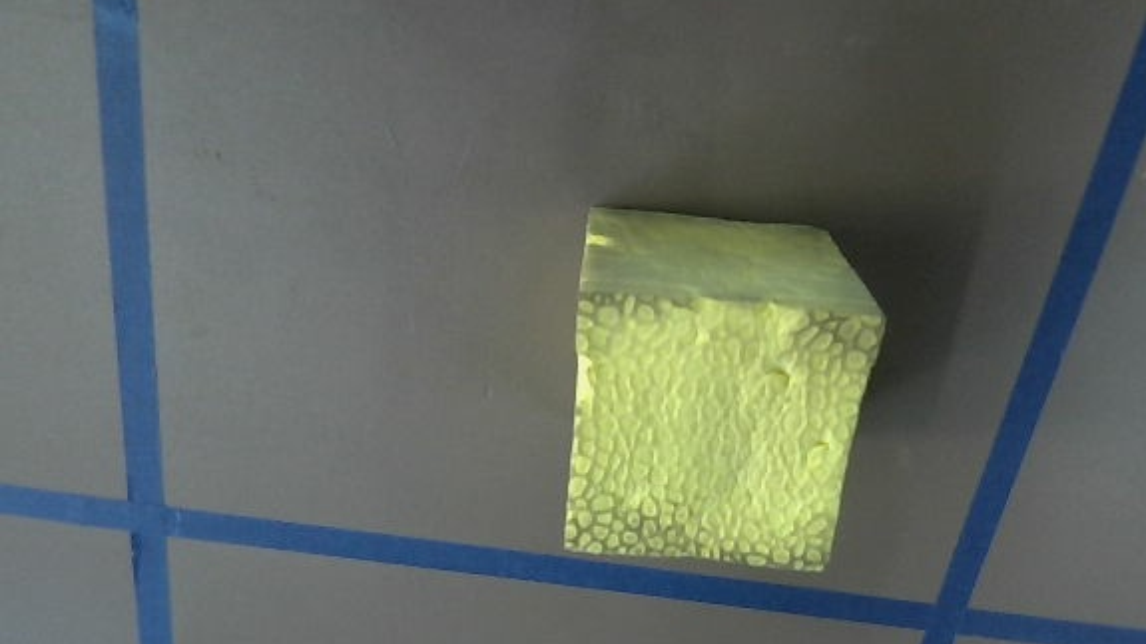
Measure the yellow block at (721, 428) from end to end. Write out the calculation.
Actual size ≈ 8.1 cm
Edges: (710, 560), (739, 222)
Apparent size = √((739 - 710)² + (560 - 222)²) = 339 px
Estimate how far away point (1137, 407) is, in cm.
25.1
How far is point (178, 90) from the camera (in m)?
0.215
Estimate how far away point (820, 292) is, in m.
0.184
